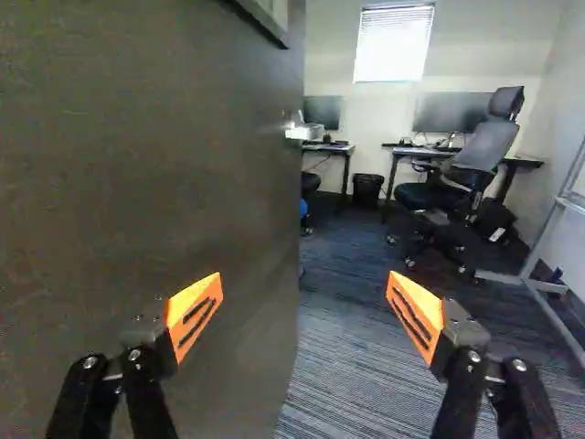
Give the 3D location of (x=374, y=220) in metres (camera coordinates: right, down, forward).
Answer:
(0.841, -0.093, 2.478)

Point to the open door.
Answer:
[155,165]

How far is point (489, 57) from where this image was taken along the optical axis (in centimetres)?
203.2

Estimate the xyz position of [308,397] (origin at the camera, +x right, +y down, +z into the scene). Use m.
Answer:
(0.034, 0.692, 0.891)

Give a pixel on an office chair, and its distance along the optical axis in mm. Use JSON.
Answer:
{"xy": [484, 152], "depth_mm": 1488}

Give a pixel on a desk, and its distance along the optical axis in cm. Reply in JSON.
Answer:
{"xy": [395, 165], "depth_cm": 259.3}

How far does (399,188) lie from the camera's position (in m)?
1.782

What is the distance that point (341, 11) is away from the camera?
7.571ft

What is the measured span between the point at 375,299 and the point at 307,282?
0.455m

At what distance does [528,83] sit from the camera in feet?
6.604

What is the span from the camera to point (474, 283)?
1528 mm

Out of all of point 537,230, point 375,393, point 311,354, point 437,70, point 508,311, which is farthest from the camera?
point 437,70

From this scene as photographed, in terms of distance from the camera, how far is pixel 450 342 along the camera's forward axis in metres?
0.109

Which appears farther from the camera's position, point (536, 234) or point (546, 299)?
point (536, 234)

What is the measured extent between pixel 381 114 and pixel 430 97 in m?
0.514

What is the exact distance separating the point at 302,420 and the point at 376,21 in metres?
3.333

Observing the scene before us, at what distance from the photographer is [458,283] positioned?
59.98 inches

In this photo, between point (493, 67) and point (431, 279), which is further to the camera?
point (493, 67)

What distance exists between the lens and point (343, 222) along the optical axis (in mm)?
2423

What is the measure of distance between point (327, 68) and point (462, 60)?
138.3cm

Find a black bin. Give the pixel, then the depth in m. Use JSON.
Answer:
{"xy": [368, 191], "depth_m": 2.765}

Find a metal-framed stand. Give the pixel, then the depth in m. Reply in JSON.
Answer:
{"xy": [544, 235], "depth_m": 1.286}
